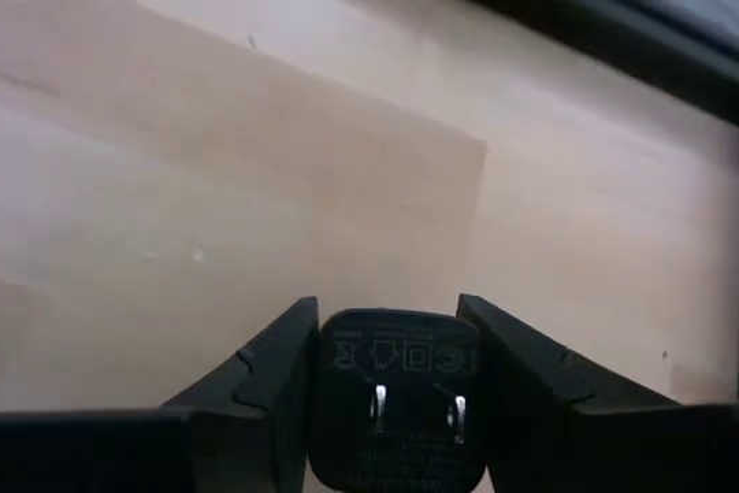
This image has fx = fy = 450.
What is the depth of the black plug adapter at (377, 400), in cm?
8.3
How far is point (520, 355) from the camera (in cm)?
7.5
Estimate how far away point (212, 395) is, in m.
0.06
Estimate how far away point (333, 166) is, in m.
0.14
